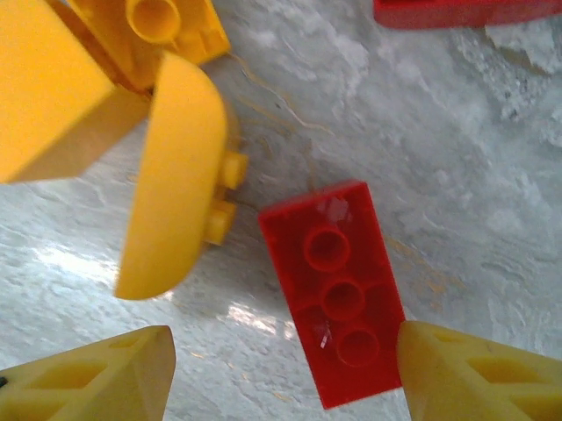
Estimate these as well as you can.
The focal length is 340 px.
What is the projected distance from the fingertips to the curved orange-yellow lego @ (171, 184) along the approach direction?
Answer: About 1.0cm
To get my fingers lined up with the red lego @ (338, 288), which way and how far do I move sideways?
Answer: Right 1.6cm
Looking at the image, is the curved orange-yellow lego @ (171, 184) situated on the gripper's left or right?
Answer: Left
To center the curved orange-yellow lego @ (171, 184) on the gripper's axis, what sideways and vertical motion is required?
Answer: Left 2.8cm; up 4.2cm
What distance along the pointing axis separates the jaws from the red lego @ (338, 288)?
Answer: About 1.3cm
